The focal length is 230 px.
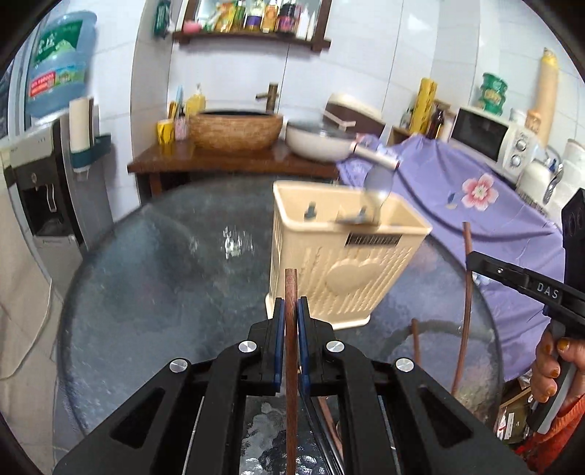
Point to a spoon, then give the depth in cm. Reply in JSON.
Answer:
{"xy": [378, 183], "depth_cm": 19.7}

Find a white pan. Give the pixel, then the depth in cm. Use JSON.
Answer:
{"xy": [322, 141], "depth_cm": 72.2}

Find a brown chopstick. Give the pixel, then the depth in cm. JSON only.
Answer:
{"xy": [291, 351], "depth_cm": 10.6}

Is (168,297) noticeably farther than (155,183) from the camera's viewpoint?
No

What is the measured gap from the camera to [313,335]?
8.6cm

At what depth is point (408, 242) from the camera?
0.181 m

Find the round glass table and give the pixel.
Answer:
[146, 278]

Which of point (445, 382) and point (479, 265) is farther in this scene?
point (445, 382)

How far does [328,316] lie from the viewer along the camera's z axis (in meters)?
0.241

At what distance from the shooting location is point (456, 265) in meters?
0.423

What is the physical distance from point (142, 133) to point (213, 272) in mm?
800

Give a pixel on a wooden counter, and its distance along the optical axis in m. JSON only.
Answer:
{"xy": [227, 157], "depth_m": 0.715}

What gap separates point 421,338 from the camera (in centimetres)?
26.3

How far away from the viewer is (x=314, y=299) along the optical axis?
0.692 ft

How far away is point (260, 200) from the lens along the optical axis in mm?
500

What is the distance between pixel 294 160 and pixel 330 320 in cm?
66.2

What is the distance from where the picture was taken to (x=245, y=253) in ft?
1.152

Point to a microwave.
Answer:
[490, 141]

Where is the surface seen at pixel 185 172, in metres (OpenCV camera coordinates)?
(-0.454, -0.313, 0.846)

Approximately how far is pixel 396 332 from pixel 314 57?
4.008 feet

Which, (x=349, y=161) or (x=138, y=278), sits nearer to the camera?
(x=138, y=278)

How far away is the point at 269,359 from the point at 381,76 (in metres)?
1.414

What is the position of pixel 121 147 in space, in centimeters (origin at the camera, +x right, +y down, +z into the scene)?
(-65.3, -37.8, 61.0)
